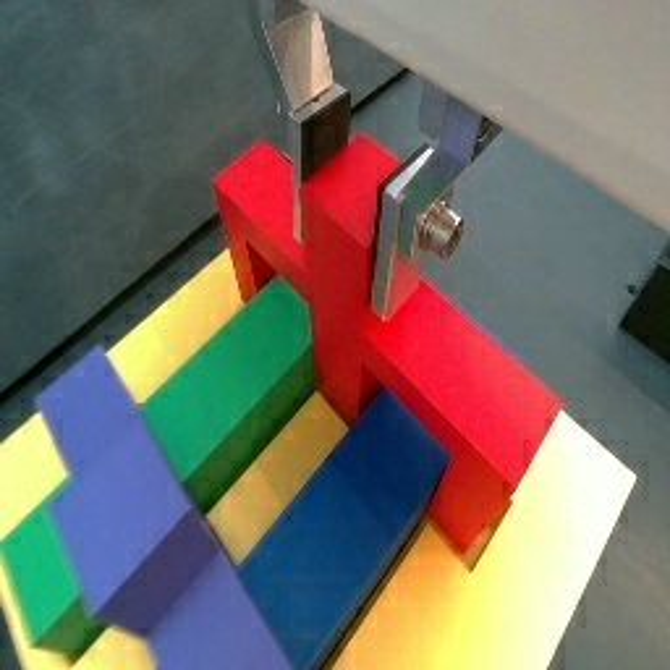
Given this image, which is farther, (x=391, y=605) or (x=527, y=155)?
(x=527, y=155)

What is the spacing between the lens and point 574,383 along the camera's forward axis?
0.269 m

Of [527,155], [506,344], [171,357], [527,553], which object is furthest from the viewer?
[527,155]

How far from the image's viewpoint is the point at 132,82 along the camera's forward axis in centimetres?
31.0

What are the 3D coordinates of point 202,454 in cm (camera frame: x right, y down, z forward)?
(-5.2, 3.7, 17.2)

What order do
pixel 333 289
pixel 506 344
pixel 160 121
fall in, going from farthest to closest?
pixel 160 121
pixel 506 344
pixel 333 289

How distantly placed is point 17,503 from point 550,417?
23.3 cm

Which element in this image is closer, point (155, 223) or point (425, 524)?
point (425, 524)

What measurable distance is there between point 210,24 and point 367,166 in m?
0.272

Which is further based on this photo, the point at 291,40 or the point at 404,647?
the point at 404,647

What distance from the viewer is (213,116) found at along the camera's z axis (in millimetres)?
342

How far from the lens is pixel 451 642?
16.1 centimetres

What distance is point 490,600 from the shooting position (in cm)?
16.6

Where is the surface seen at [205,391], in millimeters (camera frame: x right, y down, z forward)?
(-55, 18, 185)

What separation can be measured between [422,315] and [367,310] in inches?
0.88

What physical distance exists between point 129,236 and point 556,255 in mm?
333

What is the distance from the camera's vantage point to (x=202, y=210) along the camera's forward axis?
0.341 meters

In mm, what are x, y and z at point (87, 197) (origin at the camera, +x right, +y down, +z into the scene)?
(-177, -78, 300)

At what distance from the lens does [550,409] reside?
0.133 meters

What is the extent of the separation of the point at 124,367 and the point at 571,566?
230 millimetres

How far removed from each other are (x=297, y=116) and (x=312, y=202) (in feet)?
0.066

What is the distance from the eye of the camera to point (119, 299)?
1.057ft

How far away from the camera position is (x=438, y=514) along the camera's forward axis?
18.0cm
